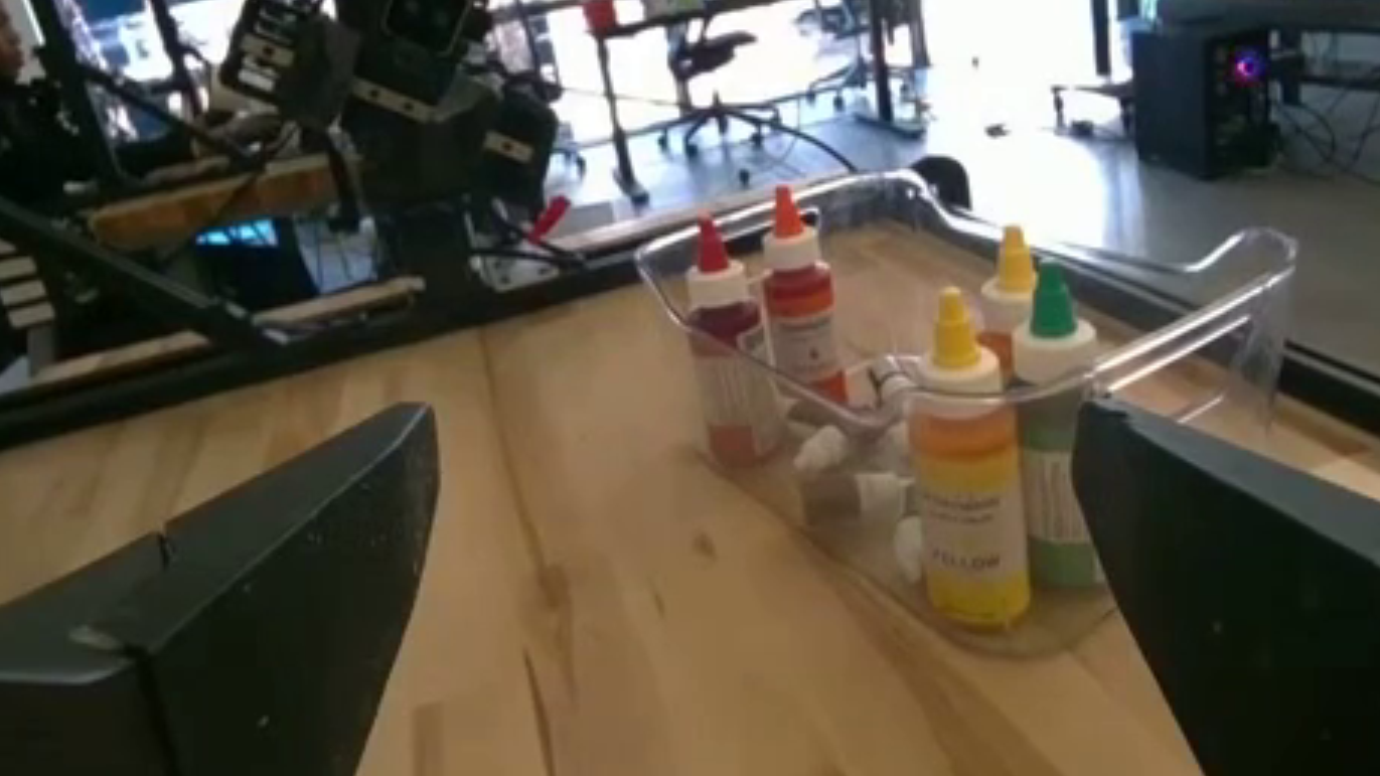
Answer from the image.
Q1. Moving the green cap at pixel <1058, 321> only sideways to close the gap with the red-labelled bottle at pixel <735, 384>, does it go right or left?
A1. left

Q2. Would a person facing the camera need to reach to their left to get the green cap at pixel <1058, 321>?
A2. yes

